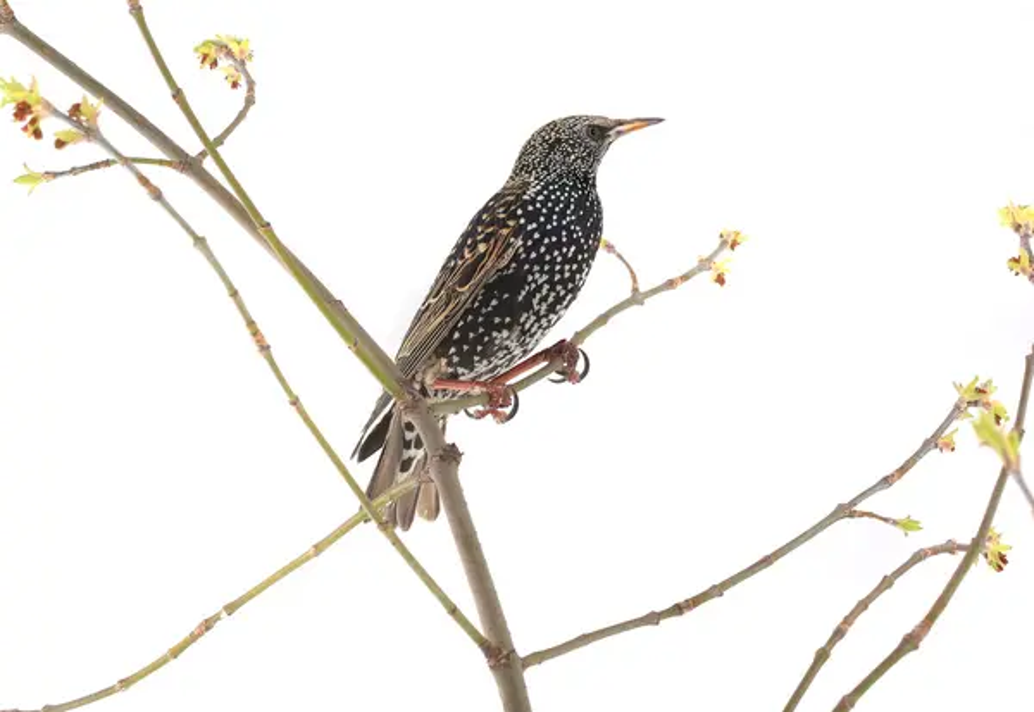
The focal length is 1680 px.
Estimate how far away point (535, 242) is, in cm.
81.0
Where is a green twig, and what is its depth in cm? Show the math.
Location: (281, 374)
Opposite edges: (59, 111), (483, 649)
Size in pixels = √((483 - 59)² + (649 - 111)²) = 685 px
Real size ≈ 24.2 cm
Depth = focal length × real size / size in pixels = 1680 × 24.2 / 685 = 59.4 cm
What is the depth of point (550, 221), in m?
0.818
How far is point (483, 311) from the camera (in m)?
0.805
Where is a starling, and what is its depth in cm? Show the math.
Location: (500, 288)
Opposite edges: (373, 495), (600, 119)
Size in pixels = √((600 - 373)² + (495 - 119)²) = 439 px
Real size ≈ 21.3 cm
Depth = focal length × real size / size in pixels = 1680 × 21.3 / 439 = 81.5 cm
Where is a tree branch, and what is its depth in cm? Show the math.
Location: (759, 564)
Opposite edges: (524, 664), (965, 409)
Size in pixels = √((965 - 524)² + (664 - 409)²) = 509 px
Real size ≈ 19.4 cm
Depth = focal length × real size / size in pixels = 1680 × 19.4 / 509 = 64.0 cm
